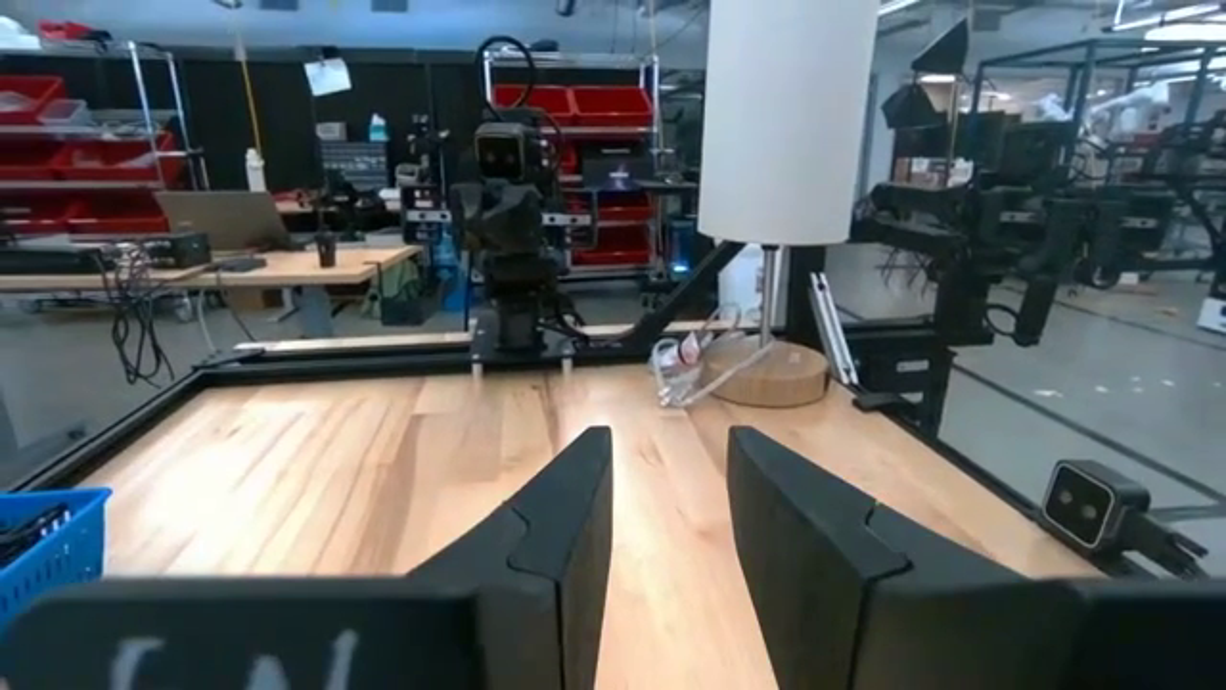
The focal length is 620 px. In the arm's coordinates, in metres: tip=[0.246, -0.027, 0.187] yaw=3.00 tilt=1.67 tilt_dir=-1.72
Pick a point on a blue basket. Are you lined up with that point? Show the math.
Blue basket: pixel (62, 562)
Going straight down, the gripper lands: below the image
Error right in the image ~ -0.320 m
Error up in the image ~ 0.202 m
Image right, in the arm's axes = (cos(yaw), sin(yaw)) = (cos(3.00), sin(3.00)) = (-0.990, 0.141)
Image up, in the arm's axes = (-sin(yaw), cos(yaw)) = (-0.141, -0.990)
Move = error right * image right + error up * image up = -0.320 * (-0.990, 0.141) + 0.202 * (-0.141, -0.990) = (0.288, -0.245) m
Goal = tip + move = (0.246, -0.027) + (0.288, -0.245) = (0.534, -0.272) m
Distance to move = sqrt(0.288**2 + (-0.245)**2) = 0.378 m
Lined up (within 0.02 m)? 0.378 >= 0.02, so no
